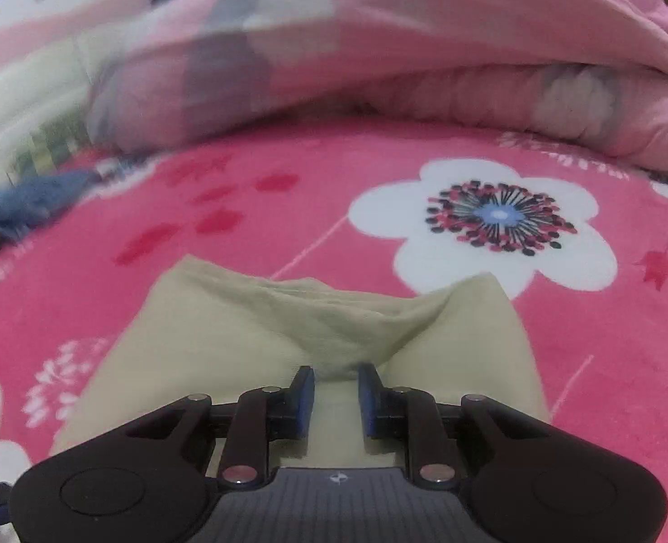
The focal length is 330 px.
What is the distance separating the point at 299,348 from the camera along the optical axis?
143 millimetres

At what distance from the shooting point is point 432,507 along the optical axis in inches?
1.80

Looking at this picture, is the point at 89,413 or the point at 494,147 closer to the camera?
the point at 89,413

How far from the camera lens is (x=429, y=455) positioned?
0.199ft

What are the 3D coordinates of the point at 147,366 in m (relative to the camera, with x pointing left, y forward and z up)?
(0.084, 0.131, -0.041)

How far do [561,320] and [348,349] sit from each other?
156 millimetres

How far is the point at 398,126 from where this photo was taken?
489mm

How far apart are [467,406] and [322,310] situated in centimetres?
7.7

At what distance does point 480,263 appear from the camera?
9.73 inches

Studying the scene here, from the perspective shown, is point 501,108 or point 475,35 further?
point 501,108

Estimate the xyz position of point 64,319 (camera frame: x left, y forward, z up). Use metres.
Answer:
(0.264, 0.251, -0.041)

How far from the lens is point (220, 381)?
0.425 feet

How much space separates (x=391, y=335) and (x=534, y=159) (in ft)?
1.233

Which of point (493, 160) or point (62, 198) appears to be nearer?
point (493, 160)

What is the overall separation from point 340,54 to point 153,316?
392mm

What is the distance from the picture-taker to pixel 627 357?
0.513ft

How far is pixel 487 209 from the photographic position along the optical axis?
0.302m

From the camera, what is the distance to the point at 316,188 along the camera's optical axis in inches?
14.60

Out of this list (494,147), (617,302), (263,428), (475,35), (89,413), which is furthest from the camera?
(494,147)

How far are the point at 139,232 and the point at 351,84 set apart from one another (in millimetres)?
346

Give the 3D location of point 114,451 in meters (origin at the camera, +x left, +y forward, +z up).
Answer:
(0.048, 0.054, -0.037)

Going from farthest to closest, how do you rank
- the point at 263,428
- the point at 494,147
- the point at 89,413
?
the point at 494,147
the point at 89,413
the point at 263,428

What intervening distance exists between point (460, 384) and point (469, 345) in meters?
0.017
